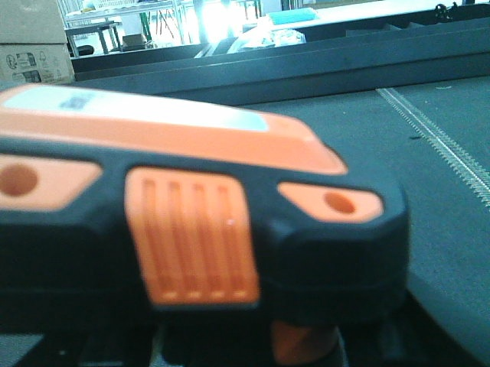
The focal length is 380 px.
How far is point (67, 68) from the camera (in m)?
0.962
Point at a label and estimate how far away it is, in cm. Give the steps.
Position in the image: (90, 102)
Edge pixels: (17, 95), (264, 120)
Size in pixels = √((264 - 17)² + (120 - 95)²) = 248 px
Physical size ≈ 5.3 cm
Distance = focal length × physical size / size in pixels = 380 × 5.3 / 248 = 8.1 cm
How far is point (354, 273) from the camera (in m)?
0.063
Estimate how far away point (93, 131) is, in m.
0.071
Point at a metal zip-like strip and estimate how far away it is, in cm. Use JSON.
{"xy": [473, 175], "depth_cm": 38.1}
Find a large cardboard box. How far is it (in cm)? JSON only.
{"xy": [34, 56], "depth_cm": 82.6}
